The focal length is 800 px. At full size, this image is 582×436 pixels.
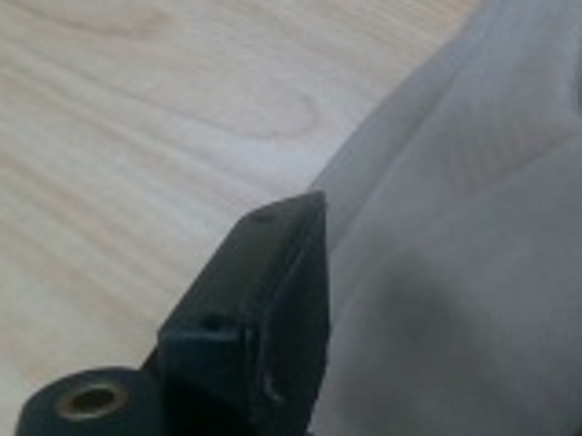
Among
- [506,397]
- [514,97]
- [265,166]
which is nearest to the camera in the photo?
[506,397]

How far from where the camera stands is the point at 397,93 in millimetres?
151

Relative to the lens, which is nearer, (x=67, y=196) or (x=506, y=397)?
(x=506, y=397)

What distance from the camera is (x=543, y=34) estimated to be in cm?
13.0

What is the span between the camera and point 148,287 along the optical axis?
14.3cm

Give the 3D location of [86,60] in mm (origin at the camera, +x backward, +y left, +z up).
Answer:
(-170, 40, 32)

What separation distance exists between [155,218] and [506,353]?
0.074 m

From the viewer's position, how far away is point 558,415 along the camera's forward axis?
0.311 ft

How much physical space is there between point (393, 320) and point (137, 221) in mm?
61

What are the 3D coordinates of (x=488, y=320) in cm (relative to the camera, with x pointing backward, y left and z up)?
(-10.1, -2.6, -1.3)

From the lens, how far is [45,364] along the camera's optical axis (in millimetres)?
139

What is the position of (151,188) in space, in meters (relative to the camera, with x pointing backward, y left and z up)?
(-0.153, 0.025, 0.005)

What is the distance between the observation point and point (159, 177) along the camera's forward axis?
0.154 metres

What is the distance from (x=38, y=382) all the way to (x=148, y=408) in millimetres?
78

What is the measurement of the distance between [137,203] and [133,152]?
11 millimetres

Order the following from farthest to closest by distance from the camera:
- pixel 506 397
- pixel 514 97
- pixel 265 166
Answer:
pixel 265 166
pixel 514 97
pixel 506 397

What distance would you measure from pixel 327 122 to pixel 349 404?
2.64 inches

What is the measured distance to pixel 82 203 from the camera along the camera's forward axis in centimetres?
15.4

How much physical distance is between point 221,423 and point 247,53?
10.8cm

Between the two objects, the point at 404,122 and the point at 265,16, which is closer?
the point at 404,122

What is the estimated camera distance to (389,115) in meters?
0.145

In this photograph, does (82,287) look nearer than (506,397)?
No

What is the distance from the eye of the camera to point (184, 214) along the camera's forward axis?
0.489 ft
